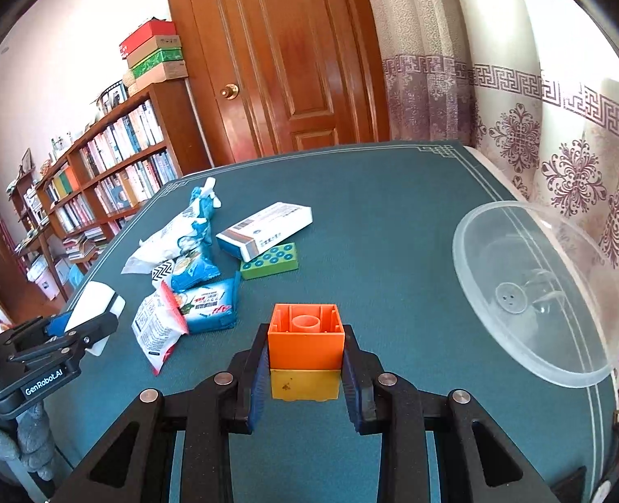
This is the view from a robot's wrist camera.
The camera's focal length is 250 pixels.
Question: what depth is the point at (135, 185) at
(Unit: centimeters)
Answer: Close to 104.2 centimeters.

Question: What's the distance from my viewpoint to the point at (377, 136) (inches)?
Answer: Roughly 37.3 inches.

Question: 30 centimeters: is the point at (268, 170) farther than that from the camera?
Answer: yes

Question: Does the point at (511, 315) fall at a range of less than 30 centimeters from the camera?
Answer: yes

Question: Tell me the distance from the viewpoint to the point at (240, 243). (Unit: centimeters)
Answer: It's 25.4 centimeters away.

